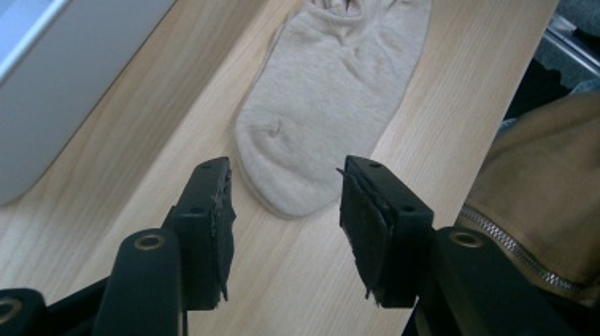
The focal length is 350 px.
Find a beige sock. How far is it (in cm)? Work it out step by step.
Pixel: (323, 100)
Opposite edges: (265, 64), (386, 123)
Size in the image = sqrt((386 - 265)^2 + (123 - 64)^2) = 135 px
Physical size ≈ 8.5 cm
Depth = focal length * physical size / size in the image = 350 * 8.5 / 135 = 22.0 cm
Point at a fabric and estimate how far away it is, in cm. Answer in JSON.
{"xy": [535, 190], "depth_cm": 26.2}
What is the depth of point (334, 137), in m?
0.21
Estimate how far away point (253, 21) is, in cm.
21.6
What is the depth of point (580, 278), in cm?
23.4
